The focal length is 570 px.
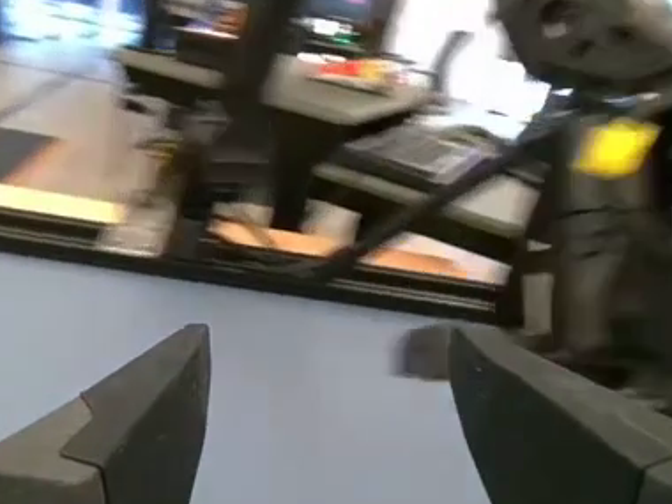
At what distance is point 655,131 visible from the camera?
0.25 m

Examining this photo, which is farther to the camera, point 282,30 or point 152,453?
point 282,30

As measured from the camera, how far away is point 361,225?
86.3 cm

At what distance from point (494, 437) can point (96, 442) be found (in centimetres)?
5.8

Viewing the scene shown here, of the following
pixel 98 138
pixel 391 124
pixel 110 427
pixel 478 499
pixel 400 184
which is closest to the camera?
pixel 110 427

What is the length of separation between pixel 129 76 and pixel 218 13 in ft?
0.66

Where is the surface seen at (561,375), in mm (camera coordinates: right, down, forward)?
(32, 18, 86)

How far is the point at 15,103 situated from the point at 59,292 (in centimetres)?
396.6

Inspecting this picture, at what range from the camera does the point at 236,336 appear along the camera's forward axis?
50.9 centimetres

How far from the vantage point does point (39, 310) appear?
464mm

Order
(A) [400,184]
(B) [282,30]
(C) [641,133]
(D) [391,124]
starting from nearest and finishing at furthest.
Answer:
(C) [641,133] → (B) [282,30] → (A) [400,184] → (D) [391,124]

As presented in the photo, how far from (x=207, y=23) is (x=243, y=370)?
2.111ft

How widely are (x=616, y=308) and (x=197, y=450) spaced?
0.20 meters

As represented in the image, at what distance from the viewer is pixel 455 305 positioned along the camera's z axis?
654mm

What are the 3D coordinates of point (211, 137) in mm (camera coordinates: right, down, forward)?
(-117, -107, 524)

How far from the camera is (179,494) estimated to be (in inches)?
3.39

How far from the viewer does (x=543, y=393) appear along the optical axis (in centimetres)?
7.8

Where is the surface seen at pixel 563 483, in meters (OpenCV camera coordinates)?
(0.027, 0.028, 0.072)

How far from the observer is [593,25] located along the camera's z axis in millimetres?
252

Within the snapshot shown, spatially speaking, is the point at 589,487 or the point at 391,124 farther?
the point at 391,124

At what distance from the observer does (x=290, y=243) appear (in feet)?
2.31

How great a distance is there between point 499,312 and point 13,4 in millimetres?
5272

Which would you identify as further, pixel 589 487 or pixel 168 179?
pixel 168 179
